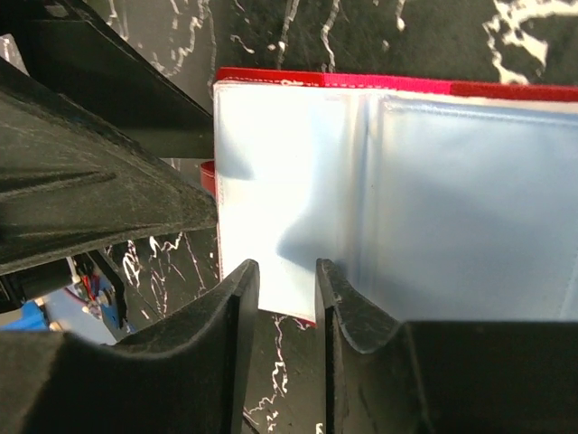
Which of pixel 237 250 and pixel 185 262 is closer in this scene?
pixel 237 250

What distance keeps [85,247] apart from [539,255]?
13.4 cm

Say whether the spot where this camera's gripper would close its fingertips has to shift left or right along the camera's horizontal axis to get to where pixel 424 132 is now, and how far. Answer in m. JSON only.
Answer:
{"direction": "right", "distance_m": 0.040}

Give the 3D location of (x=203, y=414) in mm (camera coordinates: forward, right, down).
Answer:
(75, -16, 38)

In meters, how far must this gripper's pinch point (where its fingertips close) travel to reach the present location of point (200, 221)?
0.036

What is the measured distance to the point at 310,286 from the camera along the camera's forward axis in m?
0.160

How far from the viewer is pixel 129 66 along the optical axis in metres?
0.158

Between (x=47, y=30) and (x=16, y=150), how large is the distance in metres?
0.063

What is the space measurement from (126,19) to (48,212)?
0.442 feet

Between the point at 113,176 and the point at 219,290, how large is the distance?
4.9cm

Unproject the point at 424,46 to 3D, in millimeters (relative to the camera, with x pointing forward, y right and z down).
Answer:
(106, 37, -47)

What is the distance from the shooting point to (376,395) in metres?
0.050

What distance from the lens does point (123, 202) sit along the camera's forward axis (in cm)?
12.6

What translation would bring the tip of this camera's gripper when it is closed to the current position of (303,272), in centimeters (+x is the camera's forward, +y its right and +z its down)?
(0.9, 0.8, 0.3)

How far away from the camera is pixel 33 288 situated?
0.391 m

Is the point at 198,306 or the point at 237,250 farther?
the point at 237,250

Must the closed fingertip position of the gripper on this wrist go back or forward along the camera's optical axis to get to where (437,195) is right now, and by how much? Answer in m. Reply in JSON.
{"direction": "back", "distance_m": 0.038}

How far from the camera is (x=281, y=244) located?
0.521 ft

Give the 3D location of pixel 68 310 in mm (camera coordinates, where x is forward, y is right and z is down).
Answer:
(597, -331, 141)

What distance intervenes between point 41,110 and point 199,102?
0.091 meters

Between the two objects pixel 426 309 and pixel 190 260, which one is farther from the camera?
pixel 190 260

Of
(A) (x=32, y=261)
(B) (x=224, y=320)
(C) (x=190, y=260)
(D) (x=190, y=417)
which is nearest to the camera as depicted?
(D) (x=190, y=417)

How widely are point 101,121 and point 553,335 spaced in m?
0.121

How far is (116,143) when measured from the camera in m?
0.116

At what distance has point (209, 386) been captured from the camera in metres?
0.079

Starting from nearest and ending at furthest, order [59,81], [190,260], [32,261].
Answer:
[32,261] → [59,81] → [190,260]

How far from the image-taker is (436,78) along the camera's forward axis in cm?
10.7
